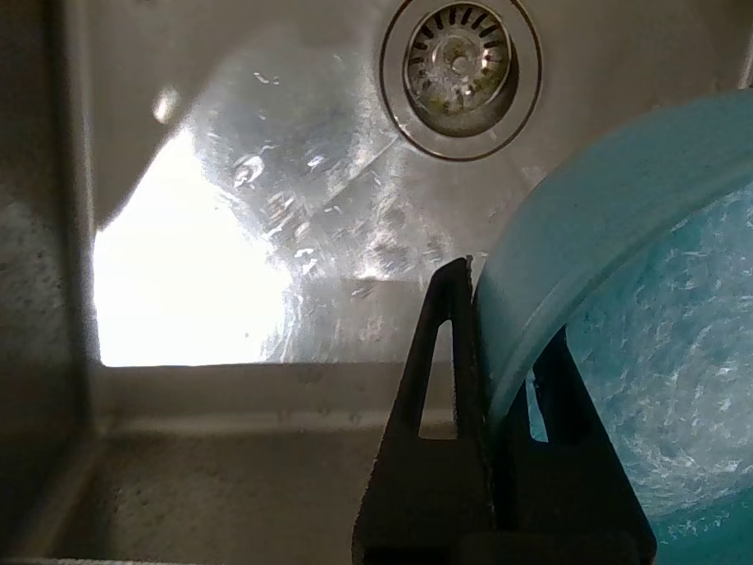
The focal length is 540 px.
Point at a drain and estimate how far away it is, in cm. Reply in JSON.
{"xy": [461, 75], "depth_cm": 35.7}
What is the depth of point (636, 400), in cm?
15.6
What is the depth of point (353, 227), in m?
0.37
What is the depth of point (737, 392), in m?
0.16
